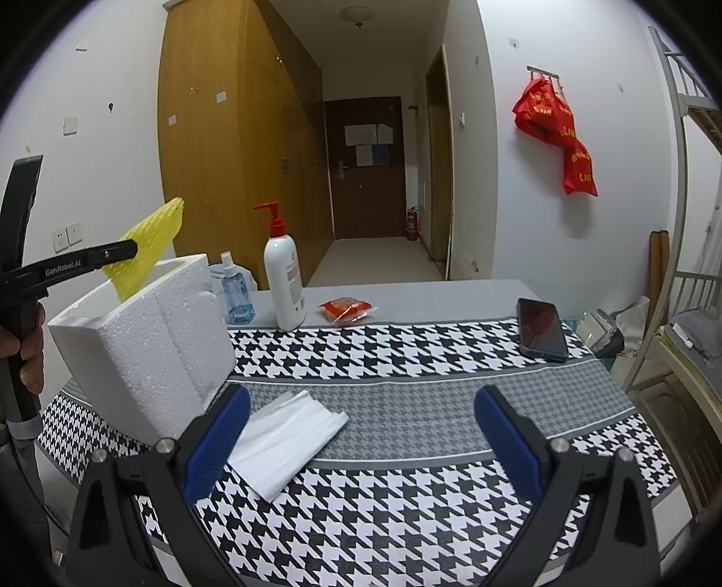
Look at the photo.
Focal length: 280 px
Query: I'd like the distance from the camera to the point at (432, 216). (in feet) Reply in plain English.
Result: Its depth is about 9 feet.
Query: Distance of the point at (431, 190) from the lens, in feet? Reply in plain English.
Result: It's roughly 9 feet from the lens.
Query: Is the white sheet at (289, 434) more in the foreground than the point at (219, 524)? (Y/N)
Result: N
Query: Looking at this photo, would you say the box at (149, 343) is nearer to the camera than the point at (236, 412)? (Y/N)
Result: N
